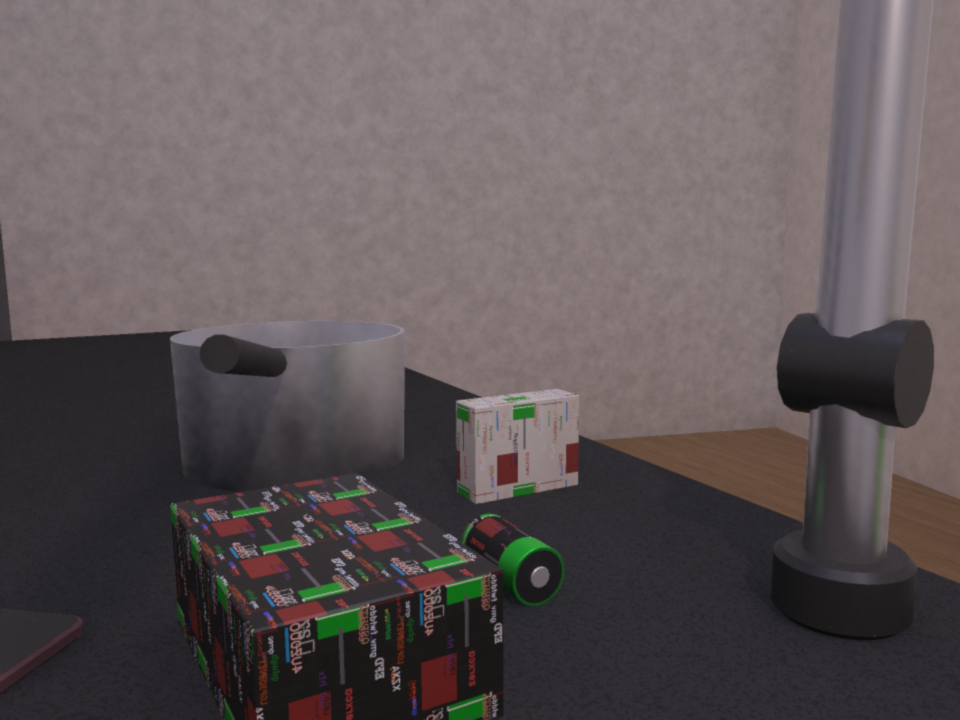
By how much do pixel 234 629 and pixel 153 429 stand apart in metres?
0.60

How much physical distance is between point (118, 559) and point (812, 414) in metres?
0.42

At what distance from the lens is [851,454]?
0.40 meters

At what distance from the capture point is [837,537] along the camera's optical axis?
15.95 inches

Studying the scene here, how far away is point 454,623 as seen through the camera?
0.32m

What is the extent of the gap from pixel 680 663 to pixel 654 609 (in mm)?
55

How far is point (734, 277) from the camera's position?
4.18 metres

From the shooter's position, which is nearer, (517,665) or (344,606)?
(344,606)

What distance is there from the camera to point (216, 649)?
13.28 inches

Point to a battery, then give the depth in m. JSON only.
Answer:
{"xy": [517, 558], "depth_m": 0.432}

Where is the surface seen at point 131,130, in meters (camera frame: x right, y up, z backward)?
(-1.476, 0.972, -3.428)

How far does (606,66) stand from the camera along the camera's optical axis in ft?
12.67

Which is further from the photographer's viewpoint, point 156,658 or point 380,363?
point 380,363

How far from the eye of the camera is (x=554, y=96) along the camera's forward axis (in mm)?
3824

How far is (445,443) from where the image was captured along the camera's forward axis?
30.77 inches

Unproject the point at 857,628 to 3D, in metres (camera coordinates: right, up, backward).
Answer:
(0.184, -0.131, -0.394)

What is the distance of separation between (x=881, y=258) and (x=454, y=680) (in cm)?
27.3

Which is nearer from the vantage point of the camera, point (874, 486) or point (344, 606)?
point (344, 606)
